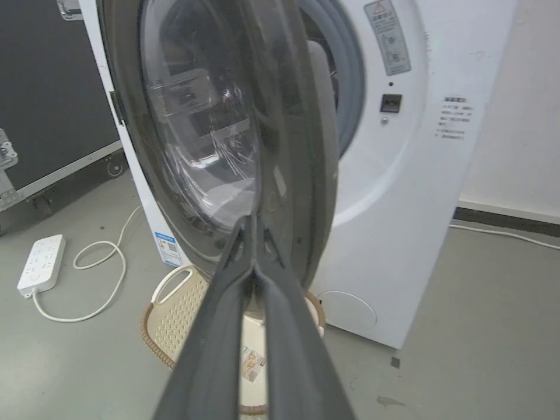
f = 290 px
Give the 3D distance separating point column 25, row 122 and point column 76, row 370. 83.3 centimeters
Is point column 434, row 125 nearer to the camera than point column 45, row 368, or the other way round? point column 434, row 125
What distance separates point column 45, row 368 from point column 28, row 212? 86.4 centimeters
So how far away from us is point column 28, row 212 in this picture? 109.9 centimeters
I'd like to know the distance between point column 19, row 212 and point column 168, row 244. 92.6 centimeters
Can you tell if point column 19, row 212 is more than 200 centimeters away from the camera? Answer yes or no. no
